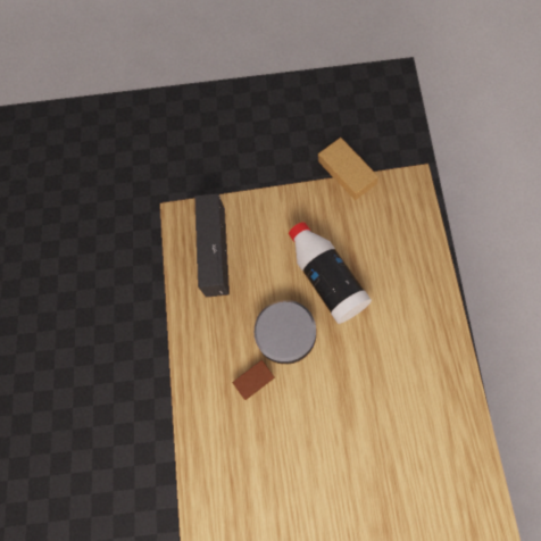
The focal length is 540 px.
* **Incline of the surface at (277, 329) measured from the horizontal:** 0°
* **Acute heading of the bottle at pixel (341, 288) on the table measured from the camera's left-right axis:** 59°
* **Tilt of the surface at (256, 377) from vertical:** 90°
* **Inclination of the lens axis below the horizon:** 71°
